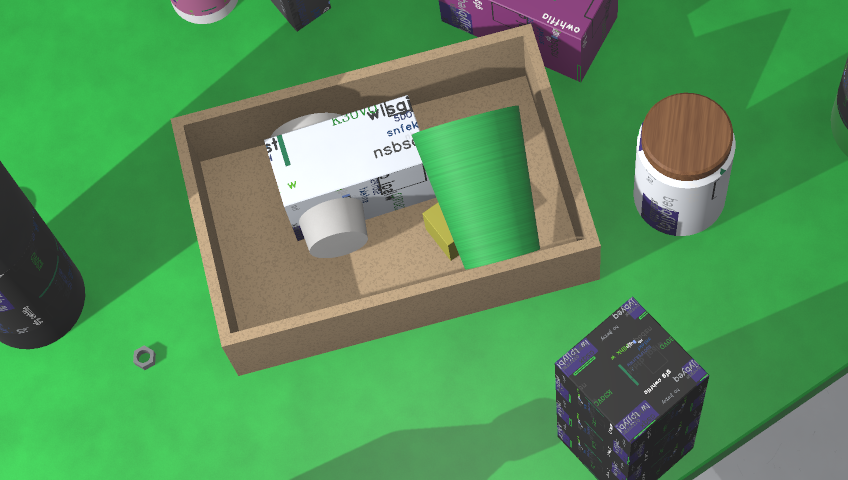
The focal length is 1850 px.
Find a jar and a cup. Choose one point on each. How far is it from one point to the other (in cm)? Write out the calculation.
Jar: at (683, 164), depth ~ 138.1 cm
Cup: at (482, 185), depth ~ 139.0 cm
Difference across the image ~ 15.1 cm
Depth difference = 139.0 - 138.1 = 0.9 cm
Straight-line distance = sqrt(difference across the image**2 + depth difference**2) = sqrt(15.1**2 + 0.9**2) = 15.1 cm
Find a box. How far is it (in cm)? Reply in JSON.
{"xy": [629, 397], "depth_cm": 124.9}
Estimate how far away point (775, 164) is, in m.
1.509
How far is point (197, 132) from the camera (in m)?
1.498
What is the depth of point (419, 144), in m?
1.412
